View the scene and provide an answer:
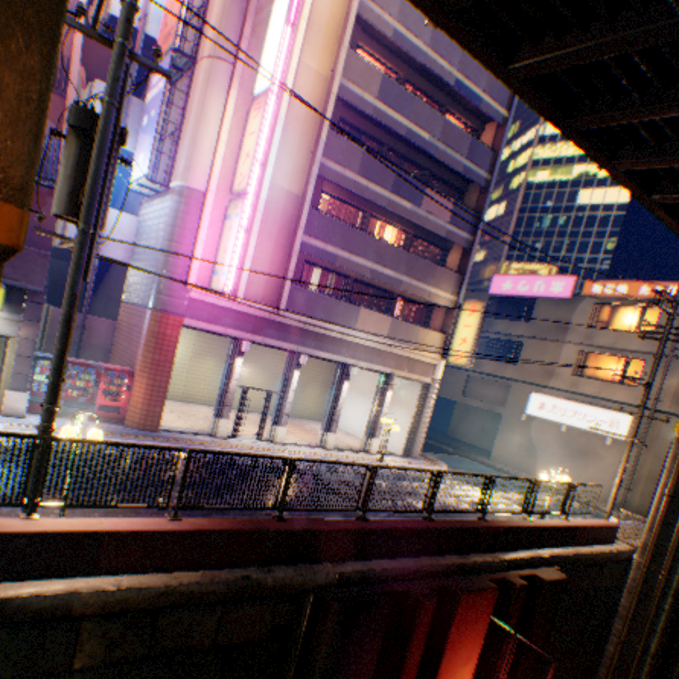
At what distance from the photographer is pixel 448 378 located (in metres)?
38.6

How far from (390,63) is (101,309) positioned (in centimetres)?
1810

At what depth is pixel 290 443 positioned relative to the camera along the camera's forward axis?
2187 cm

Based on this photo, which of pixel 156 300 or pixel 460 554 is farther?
pixel 156 300

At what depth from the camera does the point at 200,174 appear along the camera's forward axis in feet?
58.7

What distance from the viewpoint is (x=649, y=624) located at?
15.4 meters

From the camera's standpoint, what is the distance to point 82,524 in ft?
23.1

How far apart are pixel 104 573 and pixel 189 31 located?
20.7 meters

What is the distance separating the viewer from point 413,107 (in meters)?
23.2

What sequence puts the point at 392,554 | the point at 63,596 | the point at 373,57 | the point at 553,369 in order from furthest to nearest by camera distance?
1. the point at 553,369
2. the point at 373,57
3. the point at 392,554
4. the point at 63,596

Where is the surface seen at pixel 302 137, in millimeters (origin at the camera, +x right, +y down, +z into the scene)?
(-1576, -7812, 20187)

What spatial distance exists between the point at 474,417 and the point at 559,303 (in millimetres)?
12229

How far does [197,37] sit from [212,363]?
1478 centimetres

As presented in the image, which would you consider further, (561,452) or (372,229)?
(561,452)

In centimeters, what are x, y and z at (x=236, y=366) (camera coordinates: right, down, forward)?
(-425, 116, 1962)

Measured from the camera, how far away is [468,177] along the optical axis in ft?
84.8

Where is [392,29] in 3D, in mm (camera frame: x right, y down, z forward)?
(2020, -12584, 21953)

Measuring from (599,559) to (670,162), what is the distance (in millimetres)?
13130

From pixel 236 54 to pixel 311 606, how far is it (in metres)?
18.0

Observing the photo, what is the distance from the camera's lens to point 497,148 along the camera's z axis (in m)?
26.9

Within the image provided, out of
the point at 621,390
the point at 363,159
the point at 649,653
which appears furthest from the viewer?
the point at 621,390

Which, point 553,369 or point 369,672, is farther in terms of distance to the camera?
point 553,369

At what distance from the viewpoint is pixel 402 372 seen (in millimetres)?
25254
